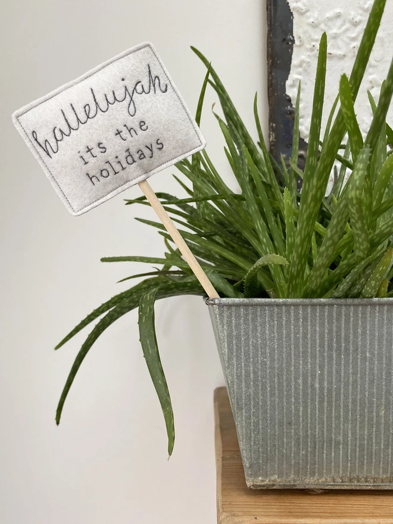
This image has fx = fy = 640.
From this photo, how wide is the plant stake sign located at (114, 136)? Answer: About 11.4 centimeters.
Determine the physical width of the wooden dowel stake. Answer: About 0.7 centimeters.
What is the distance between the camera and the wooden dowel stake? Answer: About 46.5 centimeters.
